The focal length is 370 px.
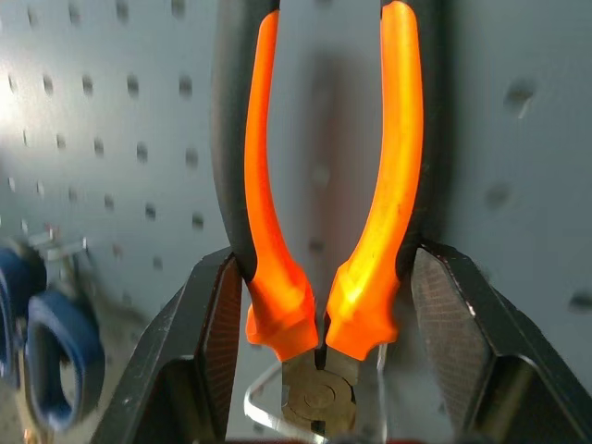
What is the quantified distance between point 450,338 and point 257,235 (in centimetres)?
4.6

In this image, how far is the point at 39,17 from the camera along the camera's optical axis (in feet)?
0.455

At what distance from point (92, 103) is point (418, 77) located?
0.123 m

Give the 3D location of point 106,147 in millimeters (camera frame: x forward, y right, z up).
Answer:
(144, -73, 29)

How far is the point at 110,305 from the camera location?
181 millimetres

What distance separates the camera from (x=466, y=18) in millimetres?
82

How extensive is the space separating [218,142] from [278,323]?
0.155 ft

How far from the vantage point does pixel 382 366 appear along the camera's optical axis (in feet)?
0.392

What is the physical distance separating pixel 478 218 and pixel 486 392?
47 millimetres

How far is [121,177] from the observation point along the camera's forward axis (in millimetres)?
146

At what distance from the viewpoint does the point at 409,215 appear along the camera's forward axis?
0.270ft

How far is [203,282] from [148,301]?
0.340ft

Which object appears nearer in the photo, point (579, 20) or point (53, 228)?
point (579, 20)

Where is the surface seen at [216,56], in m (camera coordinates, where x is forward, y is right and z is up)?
(0.073, -0.015, 0.033)

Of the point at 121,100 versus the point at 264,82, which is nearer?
the point at 264,82

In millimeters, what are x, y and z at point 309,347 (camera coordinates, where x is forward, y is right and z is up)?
(98, 5, -34)

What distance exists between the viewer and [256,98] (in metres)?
0.074

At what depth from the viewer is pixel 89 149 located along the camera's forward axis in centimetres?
14.9

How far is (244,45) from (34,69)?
128mm

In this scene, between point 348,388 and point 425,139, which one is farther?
point 348,388

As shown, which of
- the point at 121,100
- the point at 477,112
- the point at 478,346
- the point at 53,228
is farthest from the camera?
the point at 53,228

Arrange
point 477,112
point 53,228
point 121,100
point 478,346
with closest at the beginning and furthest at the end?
point 478,346 < point 477,112 < point 121,100 < point 53,228

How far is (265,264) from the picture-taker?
3.44 inches
